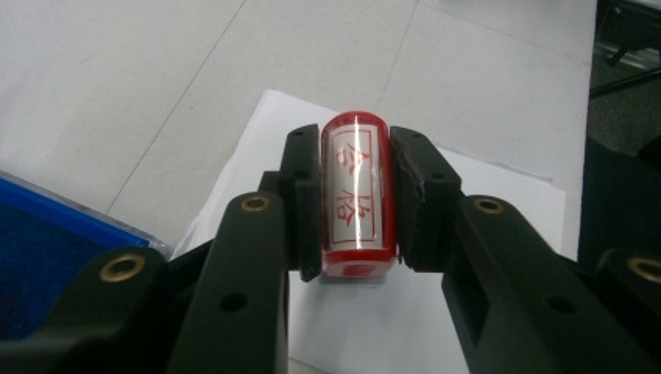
How far apart, point to point, are the red stamp @ (x=354, y=194) and the spot at pixel (x=61, y=212)?
11.0 centimetres

Distance between the spot at pixel (x=289, y=31) and the spot at pixel (x=155, y=92) please
7.7 centimetres

For this image, determine the depth of the red stamp @ (x=354, y=194).
10.0 centimetres

Estimate the distance from the camera to the spot at pixel (x=61, y=212).
12.5 centimetres

In the actual world, the spot at pixel (x=337, y=144) is how far from the spot at pixel (x=325, y=299)?
6.6 centimetres

What's the distance to the spot at pixel (x=289, y=31) from the camera position?
18.6 centimetres

Could you estimate how far the spot at pixel (x=100, y=211) is from the camera?
14.2 centimetres

Depth of the spot at pixel (x=10, y=226) from the viewer?
12.3 centimetres

